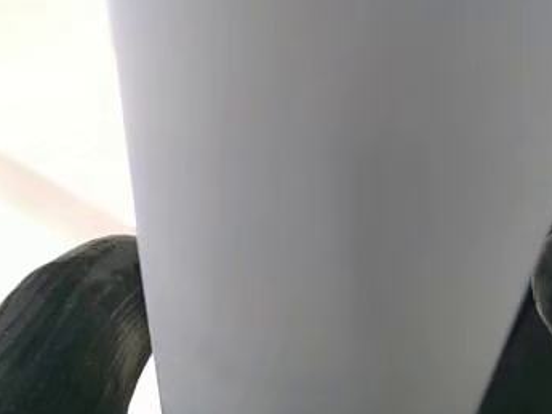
**What distance separates the surface at 111,395 from the camera?**
72 mm

**does the camera sit more than 40 mm from the surface at 68,275**
yes

**distance the surface at 68,275 and the surface at 26,382**
15 mm

**How far away does the surface at 50,290 sit from the point where this was shot?**
73 mm

**How far away does the surface at 274,352 sit from the point where this was shot?**
57 mm

